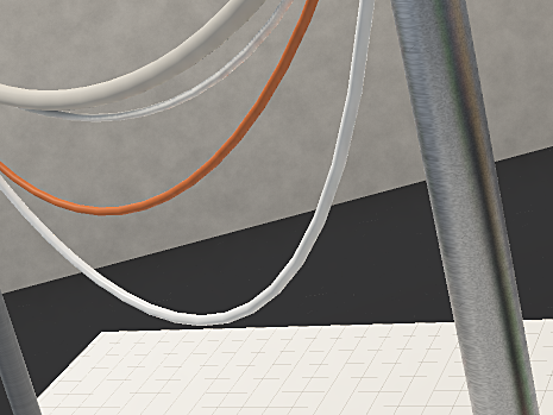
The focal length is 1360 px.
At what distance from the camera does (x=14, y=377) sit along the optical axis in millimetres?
795

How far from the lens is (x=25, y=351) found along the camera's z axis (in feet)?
9.48

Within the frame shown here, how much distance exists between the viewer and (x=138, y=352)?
3.524 feet

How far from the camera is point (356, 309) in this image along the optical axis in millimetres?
2711

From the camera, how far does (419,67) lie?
39.2 centimetres

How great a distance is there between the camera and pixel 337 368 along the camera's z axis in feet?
3.20
